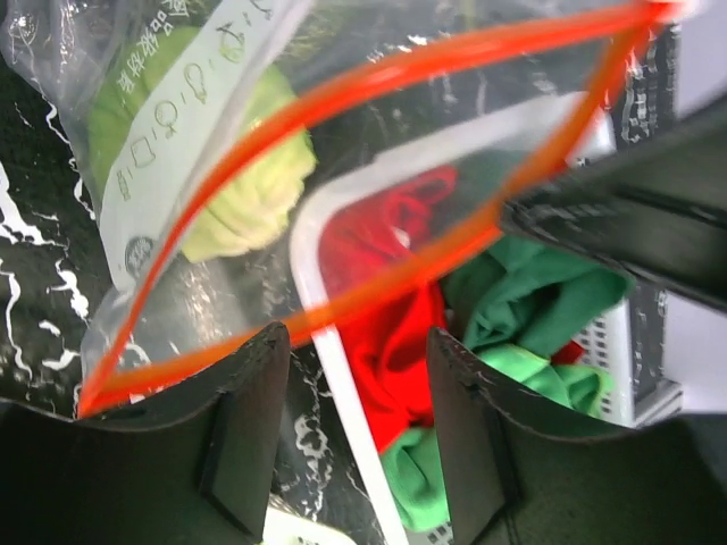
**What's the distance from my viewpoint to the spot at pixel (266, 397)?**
11.1 cm.

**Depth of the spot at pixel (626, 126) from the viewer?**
51.6 cm.

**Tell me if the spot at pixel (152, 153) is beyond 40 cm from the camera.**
No.

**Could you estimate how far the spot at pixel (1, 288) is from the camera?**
23.6 cm.

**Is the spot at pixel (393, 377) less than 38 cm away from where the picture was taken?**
Yes.

